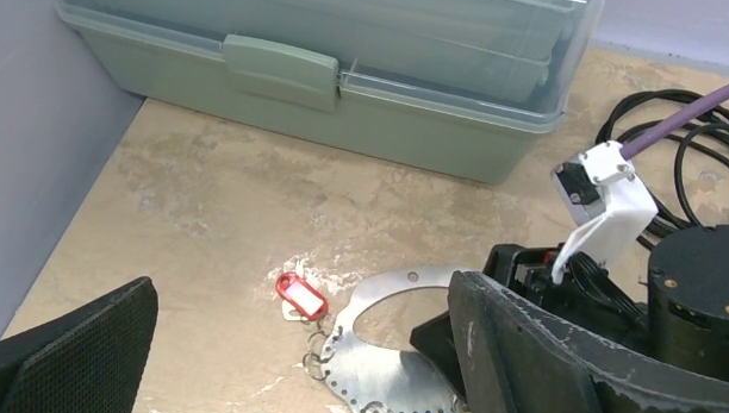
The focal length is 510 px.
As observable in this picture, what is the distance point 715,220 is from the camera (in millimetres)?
477

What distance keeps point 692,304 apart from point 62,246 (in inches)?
17.77

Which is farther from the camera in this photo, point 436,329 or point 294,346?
point 294,346

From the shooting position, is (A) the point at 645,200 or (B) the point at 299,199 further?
(B) the point at 299,199

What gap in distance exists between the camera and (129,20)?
399mm

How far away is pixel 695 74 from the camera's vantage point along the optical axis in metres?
0.569

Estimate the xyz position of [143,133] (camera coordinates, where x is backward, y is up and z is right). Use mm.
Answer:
(-492, 72, -219)

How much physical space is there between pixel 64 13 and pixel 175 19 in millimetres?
98

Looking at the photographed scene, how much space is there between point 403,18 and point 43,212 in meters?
0.353

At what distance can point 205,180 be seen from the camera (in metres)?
0.471

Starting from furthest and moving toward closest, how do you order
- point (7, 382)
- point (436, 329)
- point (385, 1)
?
point (436, 329), point (385, 1), point (7, 382)

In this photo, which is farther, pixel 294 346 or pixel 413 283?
pixel 413 283

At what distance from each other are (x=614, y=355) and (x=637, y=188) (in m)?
0.218

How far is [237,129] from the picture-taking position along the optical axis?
19.71 inches

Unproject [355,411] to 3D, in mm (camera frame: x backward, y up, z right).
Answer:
(-383, -152, -7)

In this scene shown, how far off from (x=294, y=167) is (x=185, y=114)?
130 millimetres

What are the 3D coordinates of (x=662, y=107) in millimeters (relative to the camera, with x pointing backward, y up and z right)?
(-537, 102, 306)

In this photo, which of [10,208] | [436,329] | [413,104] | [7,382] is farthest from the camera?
[10,208]

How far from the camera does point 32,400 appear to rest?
0.255 ft

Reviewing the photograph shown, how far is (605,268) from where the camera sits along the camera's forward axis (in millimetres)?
307

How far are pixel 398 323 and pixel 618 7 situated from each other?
43.0 centimetres

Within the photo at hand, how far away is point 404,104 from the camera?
387 millimetres

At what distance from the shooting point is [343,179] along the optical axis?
1.573 ft
